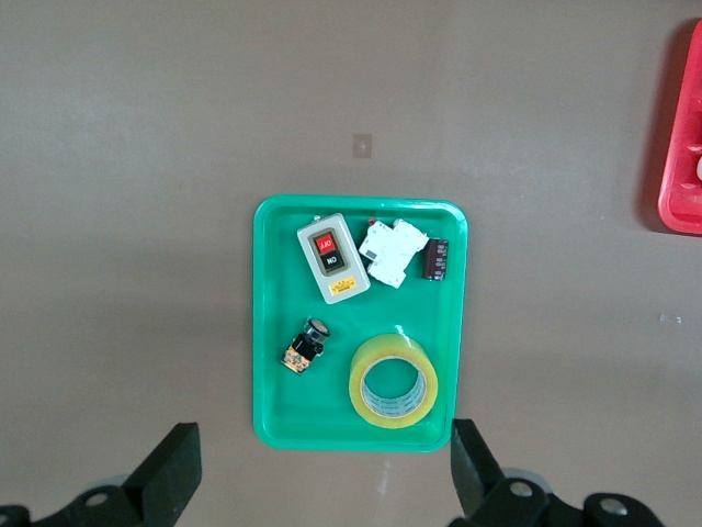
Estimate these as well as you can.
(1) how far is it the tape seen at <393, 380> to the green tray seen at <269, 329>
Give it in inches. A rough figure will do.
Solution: 7 in
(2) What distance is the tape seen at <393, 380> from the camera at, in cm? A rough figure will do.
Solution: 58 cm
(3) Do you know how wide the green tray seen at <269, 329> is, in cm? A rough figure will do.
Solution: 27 cm
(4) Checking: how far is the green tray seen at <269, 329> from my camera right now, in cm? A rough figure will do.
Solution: 55 cm
